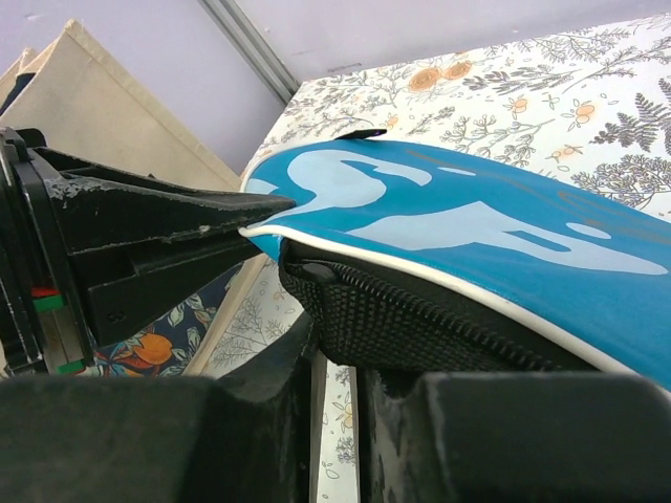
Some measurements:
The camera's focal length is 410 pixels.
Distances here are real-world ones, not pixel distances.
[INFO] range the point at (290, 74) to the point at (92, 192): 606 mm.
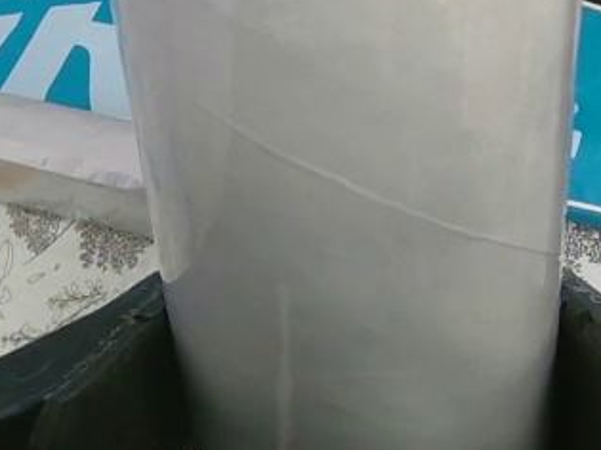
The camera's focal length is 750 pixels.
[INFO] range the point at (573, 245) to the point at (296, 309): 288 mm.
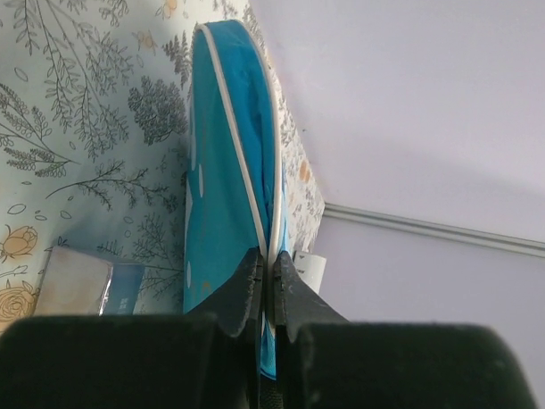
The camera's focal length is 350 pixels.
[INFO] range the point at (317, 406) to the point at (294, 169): 610 mm.
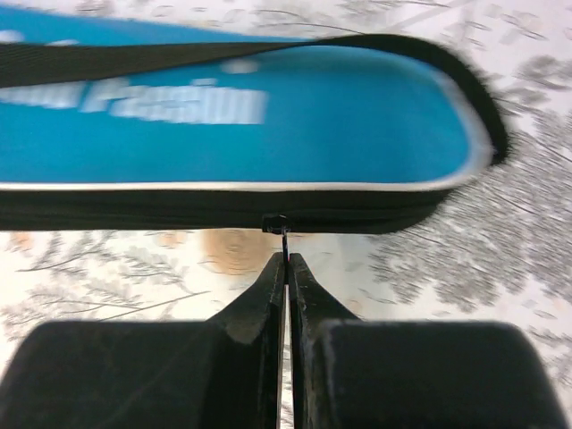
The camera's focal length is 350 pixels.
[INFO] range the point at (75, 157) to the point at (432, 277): 209 mm.
